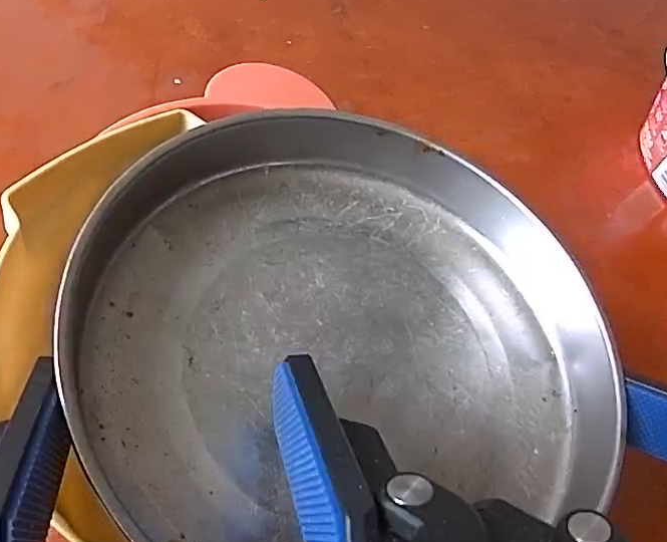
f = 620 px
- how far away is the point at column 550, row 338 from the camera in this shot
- 16.7 centimeters.
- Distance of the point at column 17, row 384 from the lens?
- 12.0 centimeters.
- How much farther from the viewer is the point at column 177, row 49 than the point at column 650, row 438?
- 10.3 centimeters.
